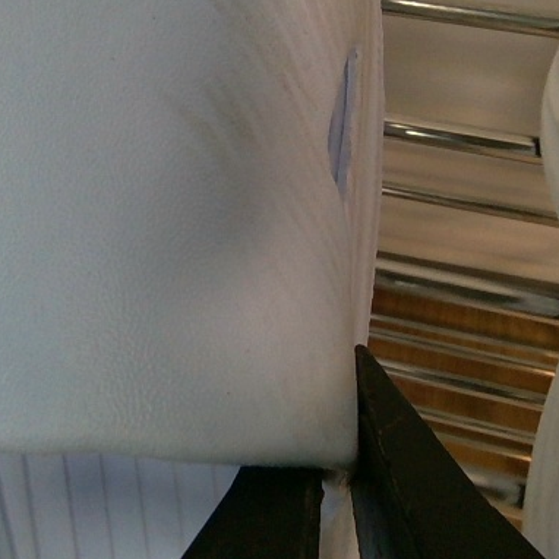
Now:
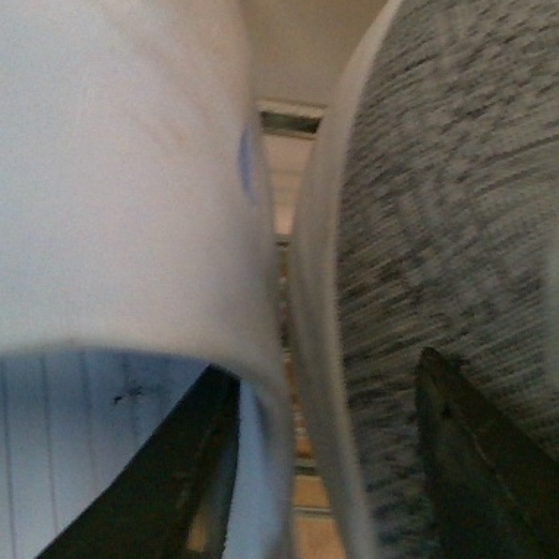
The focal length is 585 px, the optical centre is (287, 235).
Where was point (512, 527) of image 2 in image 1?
on the gripper
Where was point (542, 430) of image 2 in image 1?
on the gripper
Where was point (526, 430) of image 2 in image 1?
on the gripper
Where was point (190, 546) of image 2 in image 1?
on the gripper
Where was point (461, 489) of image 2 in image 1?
on the gripper
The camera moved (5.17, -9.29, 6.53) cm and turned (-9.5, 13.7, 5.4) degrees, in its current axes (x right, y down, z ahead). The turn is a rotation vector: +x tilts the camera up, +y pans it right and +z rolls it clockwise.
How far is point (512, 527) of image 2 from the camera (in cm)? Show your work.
In image 1: it moves with the camera, so can't triangulate
Depth ≈ 7.0 cm
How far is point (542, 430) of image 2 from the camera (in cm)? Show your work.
In image 1: it moves with the camera, so can't triangulate
Depth ≈ 8.3 cm
